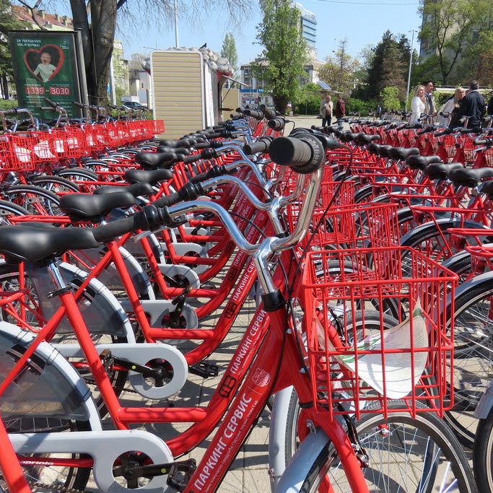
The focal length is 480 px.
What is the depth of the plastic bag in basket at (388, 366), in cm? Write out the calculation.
Endpoints: (337, 359), (420, 302)
True size ≈ 26.0 cm
Size in pixels = √((420 - 337)² + (359 - 302)²) = 101 px
Depth = focal length × true size / size in pixels = 480 × 26.0 / 101 = 123.6 cm
